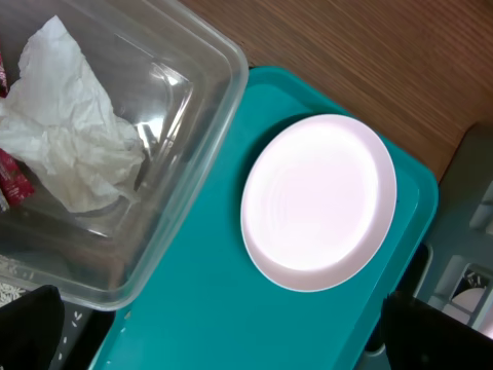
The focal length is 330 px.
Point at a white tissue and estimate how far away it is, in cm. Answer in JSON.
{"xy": [54, 124], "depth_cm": 24.1}
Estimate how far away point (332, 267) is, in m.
0.38
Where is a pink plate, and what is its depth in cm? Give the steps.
Pixel: (319, 191)
Endpoints: (318, 116), (318, 290)
Size in pixels = 290 - 116 = 174 px
Real size ~ 18.5 cm
Distance from the camera = focal length * real size / size in pixels = 330 * 18.5 / 174 = 35.1 cm
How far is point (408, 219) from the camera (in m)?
0.41
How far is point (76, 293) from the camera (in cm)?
20.3
